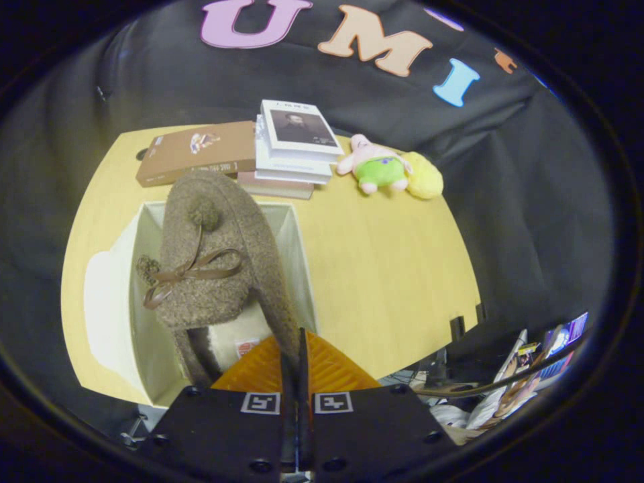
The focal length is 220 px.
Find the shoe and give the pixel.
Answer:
(215, 269)

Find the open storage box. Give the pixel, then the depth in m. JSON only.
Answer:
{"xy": [147, 335], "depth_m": 0.174}

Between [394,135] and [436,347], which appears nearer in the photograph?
[436,347]

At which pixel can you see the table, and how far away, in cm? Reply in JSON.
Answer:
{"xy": [386, 269], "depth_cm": 50.1}

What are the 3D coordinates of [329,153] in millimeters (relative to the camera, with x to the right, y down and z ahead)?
(21, -226, 457)

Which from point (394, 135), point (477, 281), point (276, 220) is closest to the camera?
point (276, 220)

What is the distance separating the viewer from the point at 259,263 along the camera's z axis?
0.391 feet

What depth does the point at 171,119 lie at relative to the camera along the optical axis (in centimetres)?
55.2

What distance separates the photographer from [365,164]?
0.546 meters

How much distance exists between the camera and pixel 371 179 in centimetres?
54.3

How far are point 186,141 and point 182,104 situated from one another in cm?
34.7

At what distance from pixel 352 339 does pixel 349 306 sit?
7.8 cm

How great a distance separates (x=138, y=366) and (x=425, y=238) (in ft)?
2.332

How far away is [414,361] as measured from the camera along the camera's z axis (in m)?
0.419

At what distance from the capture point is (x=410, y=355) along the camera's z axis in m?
0.422

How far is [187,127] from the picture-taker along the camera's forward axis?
509 millimetres

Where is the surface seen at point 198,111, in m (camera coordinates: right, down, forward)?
(-0.431, -0.563, 0.573)

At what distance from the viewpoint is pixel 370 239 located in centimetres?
52.4

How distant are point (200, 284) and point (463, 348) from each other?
68.27 inches
